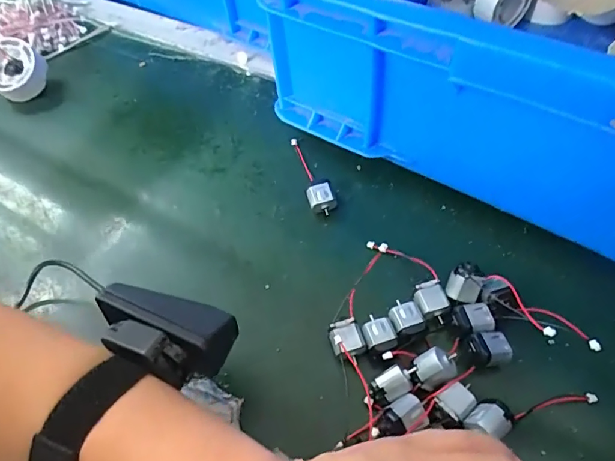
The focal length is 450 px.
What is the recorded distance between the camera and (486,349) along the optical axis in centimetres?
25.9

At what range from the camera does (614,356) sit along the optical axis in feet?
0.879

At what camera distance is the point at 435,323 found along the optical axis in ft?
0.952

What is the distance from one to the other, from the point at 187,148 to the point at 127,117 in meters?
0.082

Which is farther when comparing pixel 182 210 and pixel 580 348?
pixel 182 210

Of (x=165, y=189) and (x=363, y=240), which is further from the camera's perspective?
(x=165, y=189)

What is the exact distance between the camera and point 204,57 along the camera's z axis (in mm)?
478

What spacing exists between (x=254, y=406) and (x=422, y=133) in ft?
0.686

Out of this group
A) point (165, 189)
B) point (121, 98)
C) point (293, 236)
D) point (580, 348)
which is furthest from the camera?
point (121, 98)

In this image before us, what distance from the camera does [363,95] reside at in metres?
0.319

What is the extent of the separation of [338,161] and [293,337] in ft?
0.487

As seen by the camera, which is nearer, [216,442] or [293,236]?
[216,442]

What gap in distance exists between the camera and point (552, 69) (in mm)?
205

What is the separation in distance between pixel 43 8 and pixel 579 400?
0.664 metres

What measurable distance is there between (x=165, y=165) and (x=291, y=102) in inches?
4.94

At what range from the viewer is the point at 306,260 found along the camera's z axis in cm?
32.8

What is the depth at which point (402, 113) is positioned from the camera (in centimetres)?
30.8

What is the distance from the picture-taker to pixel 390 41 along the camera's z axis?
26.8 cm

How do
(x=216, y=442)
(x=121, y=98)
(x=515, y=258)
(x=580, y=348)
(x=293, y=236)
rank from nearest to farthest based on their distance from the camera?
1. (x=216, y=442)
2. (x=580, y=348)
3. (x=515, y=258)
4. (x=293, y=236)
5. (x=121, y=98)

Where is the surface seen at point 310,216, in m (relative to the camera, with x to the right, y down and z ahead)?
(0.003, -0.010, 0.348)

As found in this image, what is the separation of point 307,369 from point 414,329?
0.070m

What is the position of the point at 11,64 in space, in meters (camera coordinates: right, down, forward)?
(-0.293, -0.165, 0.450)

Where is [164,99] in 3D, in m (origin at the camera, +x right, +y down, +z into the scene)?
(-0.142, -0.130, 0.453)
